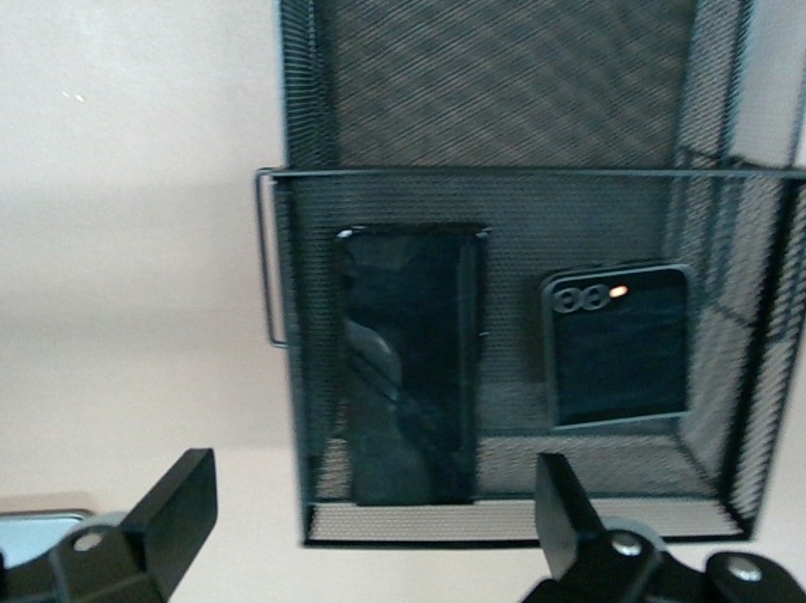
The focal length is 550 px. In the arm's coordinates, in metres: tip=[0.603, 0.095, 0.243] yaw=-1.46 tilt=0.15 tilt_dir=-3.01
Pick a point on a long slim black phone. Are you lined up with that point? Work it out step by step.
Long slim black phone: pixel (410, 364)
Spot straight below the gripper: (392, 329)
Error right in the picture ~ 0.009 m
Error up in the picture ~ -0.019 m
Picture right, in the arm's axes = (cos(yaw), sin(yaw)) = (cos(-1.46), sin(-1.46)) = (0.111, -0.994)
Picture up, in the arm's axes = (-sin(yaw), cos(yaw)) = (0.994, 0.111)
Move = error right * picture right + error up * picture up = 0.009 * (0.111, -0.994) + (-0.019) * (0.994, 0.111) = (-0.018, -0.011) m
New position = tip + move = (0.603, 0.095) + (-0.018, -0.011) = (0.585, 0.084) m
Distance to move = sqrt((-0.018)**2 + (-0.011)**2) = 0.021 m
Lined up (within 0.02 m)? 0.021 >= 0.02, so no
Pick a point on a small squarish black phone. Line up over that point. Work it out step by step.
Small squarish black phone: pixel (621, 346)
Spot straight below the gripper: (392, 329)
Error right in the picture ~ 0.113 m
Error up in the picture ~ -0.009 m
Picture right, in the arm's axes = (cos(yaw), sin(yaw)) = (cos(-1.46), sin(-1.46)) = (0.111, -0.994)
Picture up, in the arm's axes = (-sin(yaw), cos(yaw)) = (0.994, 0.111)
Move = error right * picture right + error up * picture up = 0.113 * (0.111, -0.994) + (-0.009) * (0.994, 0.111) = (0.004, -0.113) m
New position = tip + move = (0.603, 0.095) + (0.004, -0.113) = (0.607, -0.018) m
Distance to move = sqrt(0.004**2 + (-0.113)**2) = 0.113 m
Lined up already (within 0.02 m)? 0.113 >= 0.02, so no
